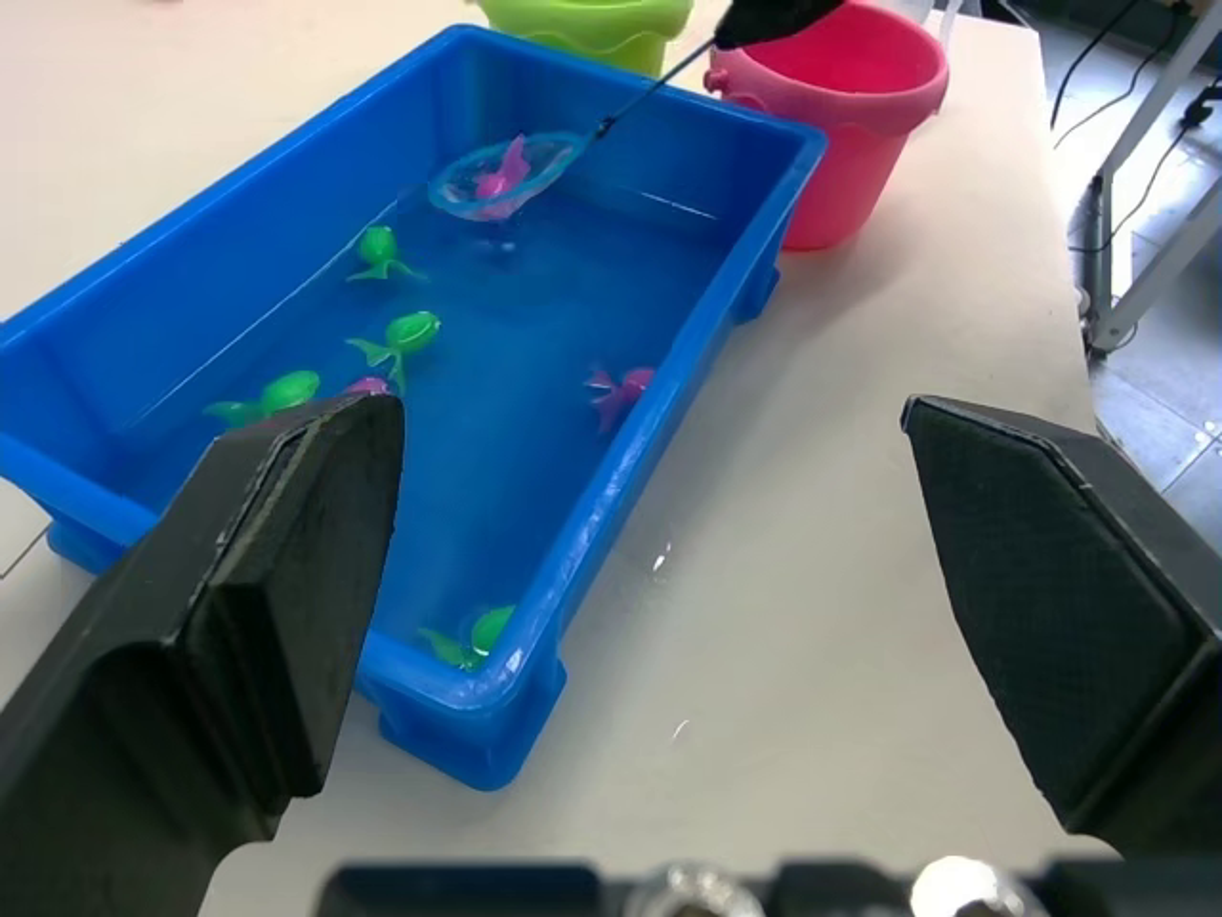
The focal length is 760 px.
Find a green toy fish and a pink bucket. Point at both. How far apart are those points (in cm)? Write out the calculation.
Green toy fish: pixel (291, 386), depth ≈ 29.6 cm
Pink bucket: pixel (892, 58), depth ≈ 39.3 cm
Offset in the image plane ≈ 33.0 cm
Depth offset = 39.3 − 29.6 = 9.7 cm
Straight-line distance = √(offset in the image plane² + depth offset²) = √(33.0² + 9.7²) = 34.4 cm
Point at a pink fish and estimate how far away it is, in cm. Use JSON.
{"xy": [613, 392], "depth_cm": 31.9}
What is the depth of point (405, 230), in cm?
36.6
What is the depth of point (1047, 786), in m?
0.071
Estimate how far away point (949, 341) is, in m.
0.396
